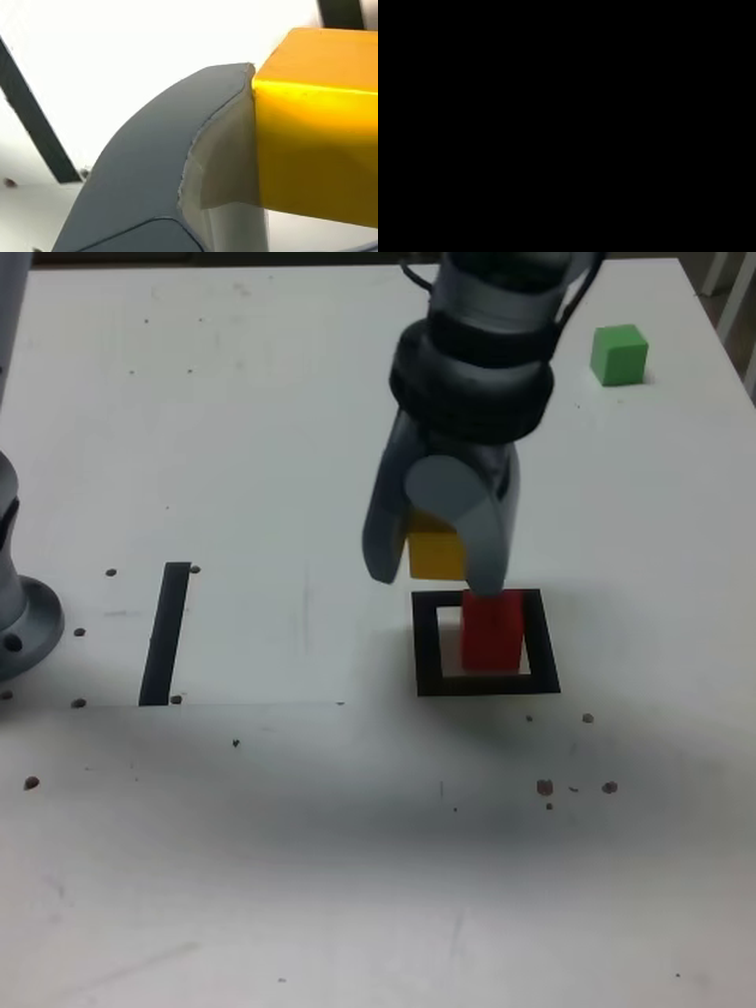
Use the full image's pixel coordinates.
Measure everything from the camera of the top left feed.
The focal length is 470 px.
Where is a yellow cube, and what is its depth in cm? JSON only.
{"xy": [347, 125], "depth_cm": 10.3}
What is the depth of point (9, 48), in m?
0.254
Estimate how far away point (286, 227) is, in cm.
27.1
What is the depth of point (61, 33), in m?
0.240
